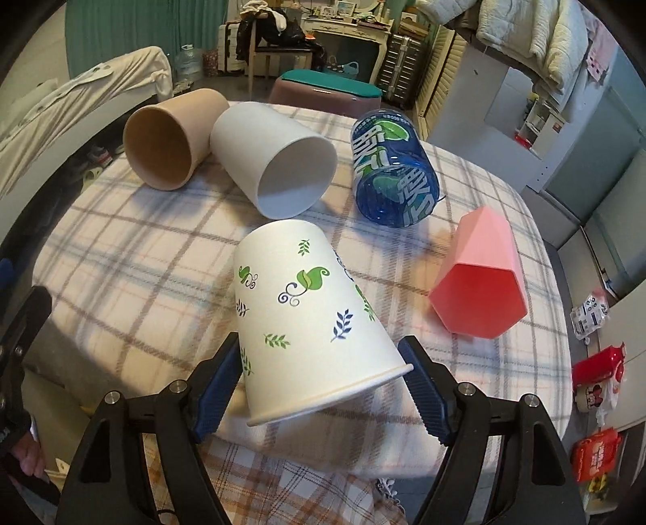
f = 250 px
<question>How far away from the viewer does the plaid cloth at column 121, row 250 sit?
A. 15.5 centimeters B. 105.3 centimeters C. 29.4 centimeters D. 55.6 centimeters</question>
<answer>A.</answer>
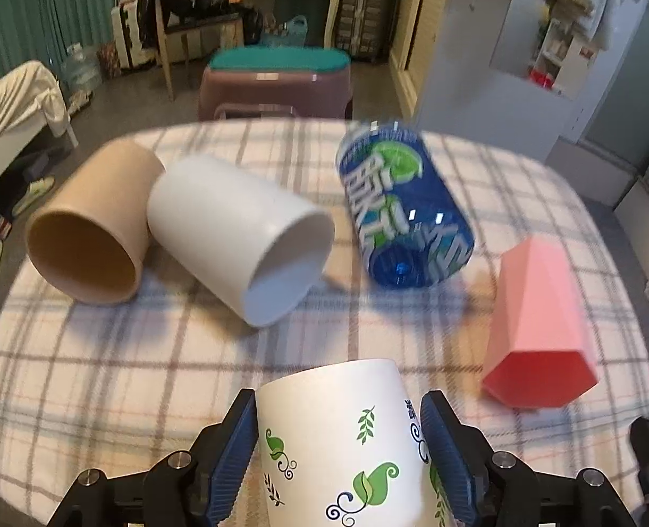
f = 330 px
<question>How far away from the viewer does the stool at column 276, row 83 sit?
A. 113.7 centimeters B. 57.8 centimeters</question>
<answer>B.</answer>
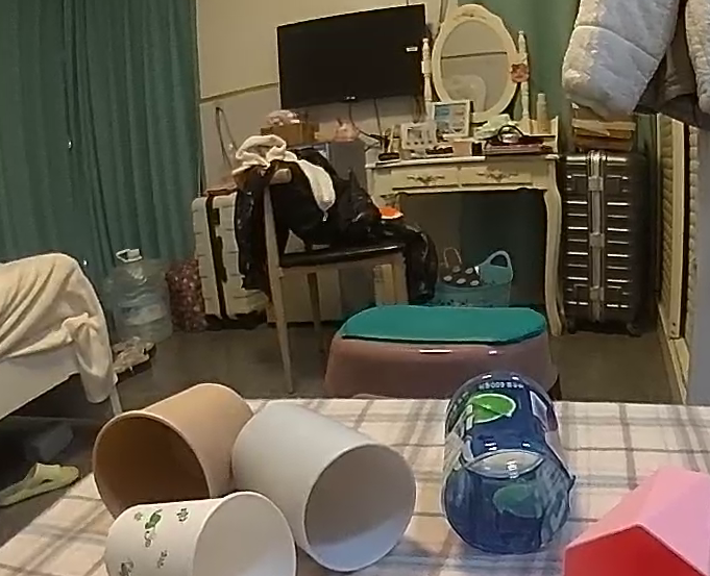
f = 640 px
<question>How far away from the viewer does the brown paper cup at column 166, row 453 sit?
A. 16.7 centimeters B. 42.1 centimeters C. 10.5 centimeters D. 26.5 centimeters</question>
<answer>B.</answer>
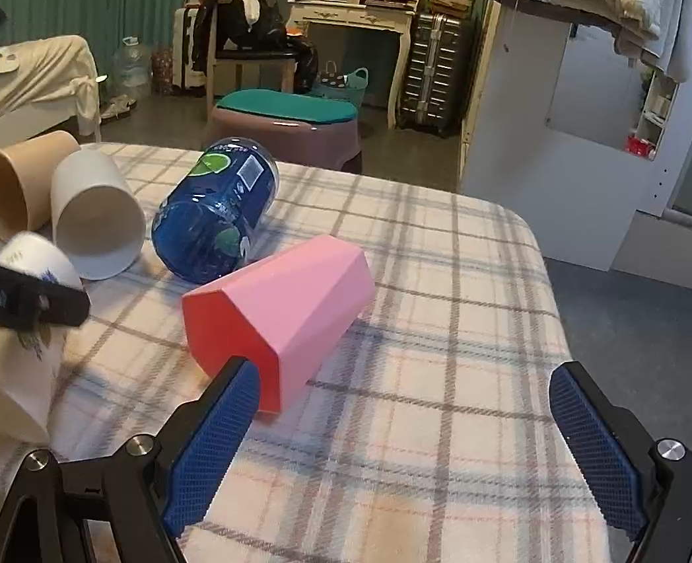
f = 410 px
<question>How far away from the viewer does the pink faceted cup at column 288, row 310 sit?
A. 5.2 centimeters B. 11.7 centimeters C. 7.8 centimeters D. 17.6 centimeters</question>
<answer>D.</answer>
